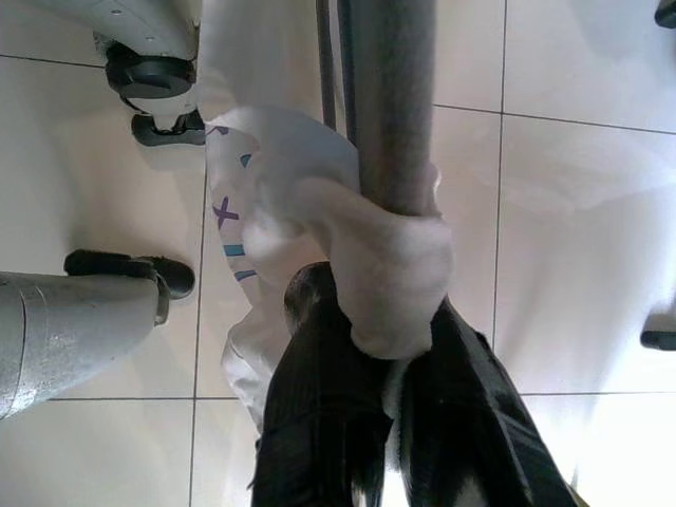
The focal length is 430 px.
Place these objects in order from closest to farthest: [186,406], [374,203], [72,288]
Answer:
[374,203], [72,288], [186,406]

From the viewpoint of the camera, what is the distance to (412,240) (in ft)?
0.187

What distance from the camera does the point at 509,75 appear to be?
0.830 meters

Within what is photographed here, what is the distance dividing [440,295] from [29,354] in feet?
0.815

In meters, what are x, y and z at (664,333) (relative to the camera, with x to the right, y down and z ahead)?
(0.671, 0.174, 0.854)

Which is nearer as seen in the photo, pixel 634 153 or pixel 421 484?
pixel 421 484

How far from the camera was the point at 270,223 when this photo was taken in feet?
0.331

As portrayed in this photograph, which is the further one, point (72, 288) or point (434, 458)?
point (72, 288)

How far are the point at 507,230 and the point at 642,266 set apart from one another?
1.000 ft

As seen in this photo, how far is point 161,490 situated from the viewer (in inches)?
29.93

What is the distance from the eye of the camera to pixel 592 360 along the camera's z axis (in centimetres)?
84.2

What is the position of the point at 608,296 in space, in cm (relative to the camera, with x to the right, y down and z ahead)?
(55.6, 9.9, 85.3)

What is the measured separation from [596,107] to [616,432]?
661 millimetres

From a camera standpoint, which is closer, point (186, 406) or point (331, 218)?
point (331, 218)

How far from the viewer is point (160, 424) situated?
75.4 centimetres

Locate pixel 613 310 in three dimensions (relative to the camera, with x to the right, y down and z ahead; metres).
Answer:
(0.564, 0.126, 0.853)

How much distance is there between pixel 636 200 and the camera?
34.31 inches

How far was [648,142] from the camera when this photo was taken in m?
0.885

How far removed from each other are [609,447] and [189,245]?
2.982 feet

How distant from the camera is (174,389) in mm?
754

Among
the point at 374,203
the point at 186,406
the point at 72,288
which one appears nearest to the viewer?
the point at 374,203

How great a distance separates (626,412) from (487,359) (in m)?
1.017

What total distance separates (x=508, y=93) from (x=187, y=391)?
32.74 inches
